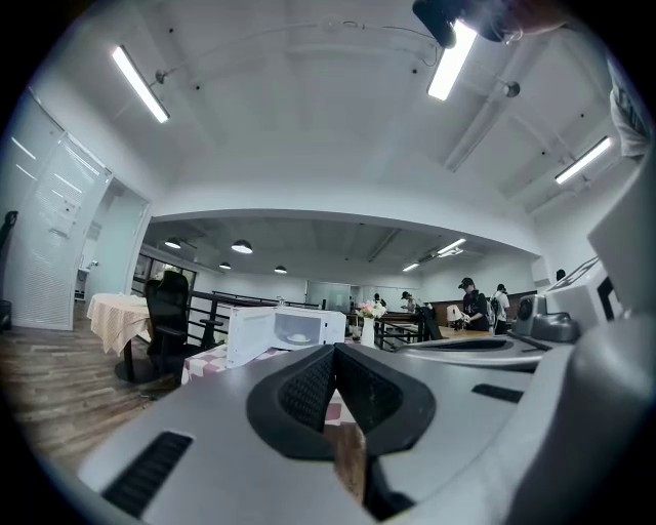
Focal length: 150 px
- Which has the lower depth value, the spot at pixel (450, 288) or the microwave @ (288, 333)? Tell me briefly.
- The microwave @ (288, 333) is closer to the camera.
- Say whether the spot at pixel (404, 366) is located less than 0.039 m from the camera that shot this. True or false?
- false
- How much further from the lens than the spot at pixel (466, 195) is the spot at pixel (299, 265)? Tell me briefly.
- The spot at pixel (299, 265) is farther by 3.03 m.
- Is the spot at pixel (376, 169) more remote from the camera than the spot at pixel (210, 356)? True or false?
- true
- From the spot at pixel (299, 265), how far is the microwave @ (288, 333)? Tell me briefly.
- Just about 4.19 m.
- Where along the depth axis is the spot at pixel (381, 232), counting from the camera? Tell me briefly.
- It's roughly 4.00 m from the lens.
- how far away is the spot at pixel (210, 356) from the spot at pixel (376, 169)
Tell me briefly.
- Best guess: 2.61 m.
